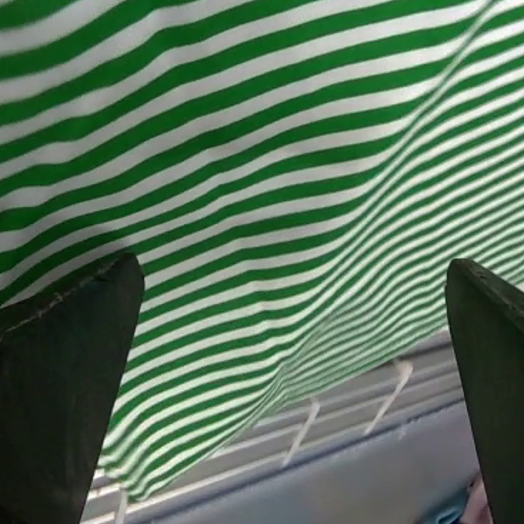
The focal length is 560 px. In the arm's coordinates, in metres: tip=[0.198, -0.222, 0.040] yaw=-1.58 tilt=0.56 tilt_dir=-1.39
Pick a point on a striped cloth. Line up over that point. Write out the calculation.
Striped cloth: pixel (297, 80)
Where the gripper would land: (241, 203)
Offset right in the image ≈ 0.020 m
Offset up in the image ≈ 0.037 m
Image right, in the arm's axes = (cos(yaw), sin(yaw)) = (cos(-1.58), sin(-1.58)) = (-0.009, -1.000)
Image up, in the arm's axes = (-sin(yaw), cos(yaw)) = (1.000, -0.009)
Move = offset right * image right + offset up * image up = 0.020 * (-0.009, -1.000) + 0.037 * (1.000, -0.009) = (0.037, -0.020) m
New position = tip + move = (0.198, -0.222) + (0.037, -0.020) = (0.235, -0.242) m
Distance to move = sqrt(0.037^2 + (-0.020)^2) = 0.042 m
Lined up already (within 0.02 m)? 0.042 >= 0.02, so no
